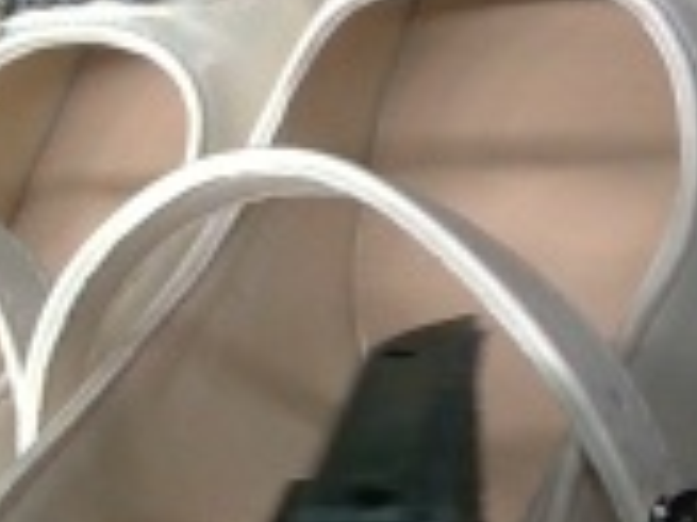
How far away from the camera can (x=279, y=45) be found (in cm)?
17.6

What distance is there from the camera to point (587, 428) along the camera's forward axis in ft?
0.284

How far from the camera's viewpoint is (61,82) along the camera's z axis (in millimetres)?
214

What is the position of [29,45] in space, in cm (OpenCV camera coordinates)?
(-4.8, -3.2, 19.2)

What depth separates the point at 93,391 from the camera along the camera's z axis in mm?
117

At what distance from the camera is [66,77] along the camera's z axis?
215mm

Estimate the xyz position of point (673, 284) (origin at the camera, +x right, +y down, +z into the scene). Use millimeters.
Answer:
(29, 2, 101)

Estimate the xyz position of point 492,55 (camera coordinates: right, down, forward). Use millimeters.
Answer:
(22, -31, 177)

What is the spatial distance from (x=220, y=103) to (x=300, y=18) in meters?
0.019

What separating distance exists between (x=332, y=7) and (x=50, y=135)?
2.91 inches

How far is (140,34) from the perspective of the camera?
6.92 inches

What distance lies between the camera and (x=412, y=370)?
4.03 inches

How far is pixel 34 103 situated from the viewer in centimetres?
21.4

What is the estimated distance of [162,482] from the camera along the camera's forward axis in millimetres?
125
